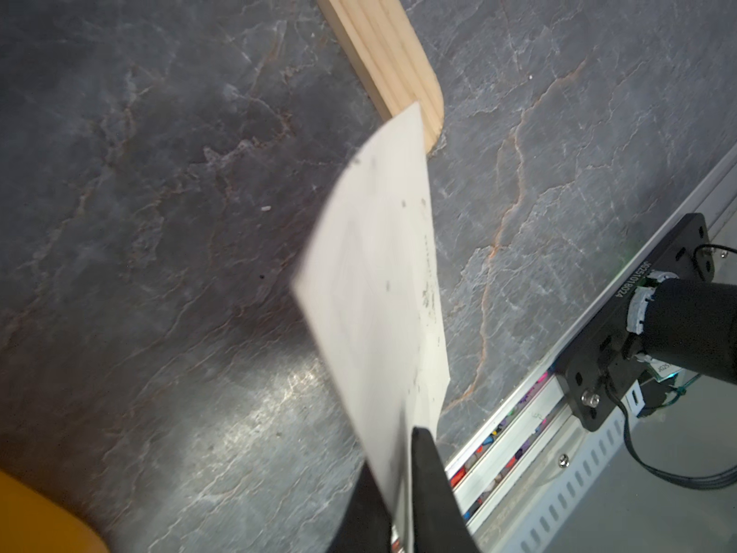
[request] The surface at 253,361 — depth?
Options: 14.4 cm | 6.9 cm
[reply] 14.4 cm
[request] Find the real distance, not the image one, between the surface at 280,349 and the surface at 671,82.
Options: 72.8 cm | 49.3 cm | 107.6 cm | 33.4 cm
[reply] 33.4 cm
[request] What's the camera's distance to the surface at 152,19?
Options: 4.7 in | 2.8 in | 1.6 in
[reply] 4.7 in
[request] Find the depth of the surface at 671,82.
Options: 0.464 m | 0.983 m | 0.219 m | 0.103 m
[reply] 0.219 m
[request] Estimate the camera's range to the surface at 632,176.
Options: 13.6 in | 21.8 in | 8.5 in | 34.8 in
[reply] 8.5 in
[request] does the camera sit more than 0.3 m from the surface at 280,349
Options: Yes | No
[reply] No
